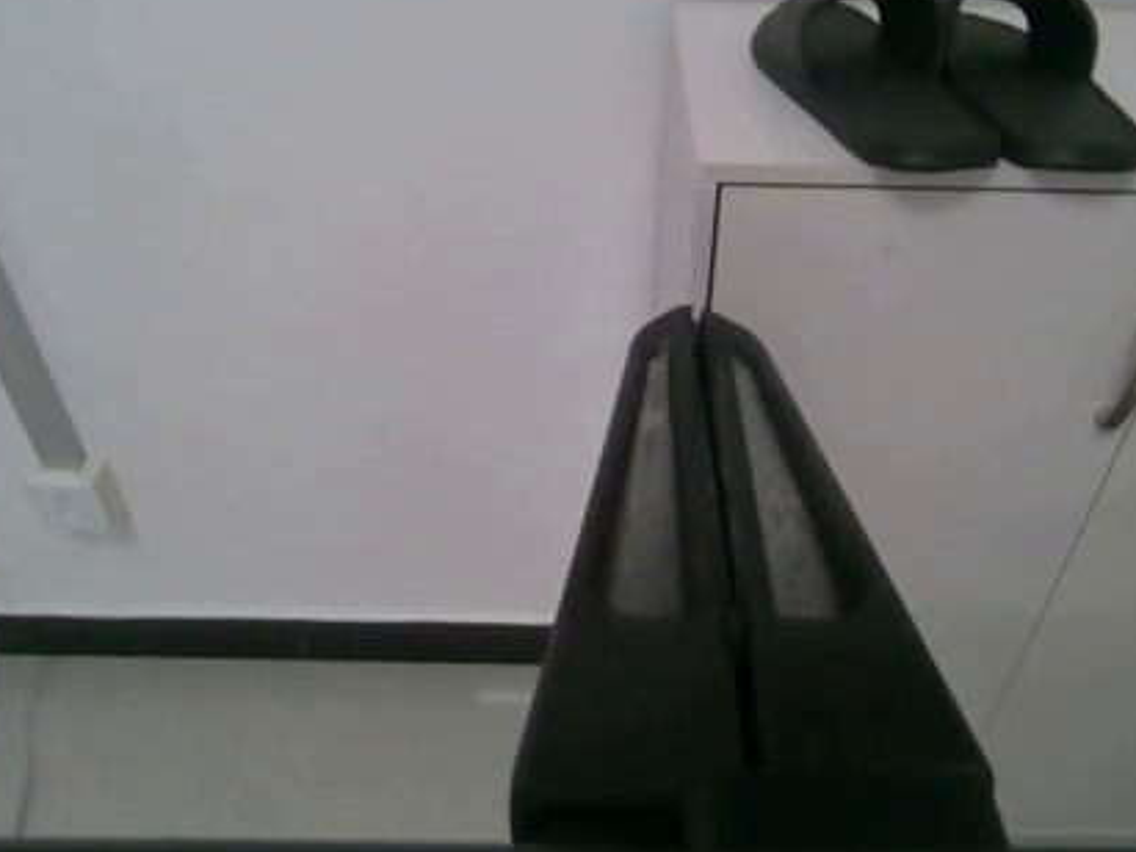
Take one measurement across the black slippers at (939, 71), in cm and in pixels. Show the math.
True size ≈ 14.5 cm
Endpoints: (764, 71), (1090, 71)
Size in the image = 1090 - 764 = 326 px
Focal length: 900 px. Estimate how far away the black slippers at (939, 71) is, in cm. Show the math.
Distance from the camera = focal length * true size / size in the image = 900 * 14.5 / 326 = 40.0 cm
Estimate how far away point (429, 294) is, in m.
0.65
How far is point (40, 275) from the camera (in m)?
0.63
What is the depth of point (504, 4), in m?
0.54
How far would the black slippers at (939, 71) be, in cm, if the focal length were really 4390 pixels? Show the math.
Distance from the camera = focal length * true size / size in the image = 4390 * 14.5 / 326 = 195.3 cm
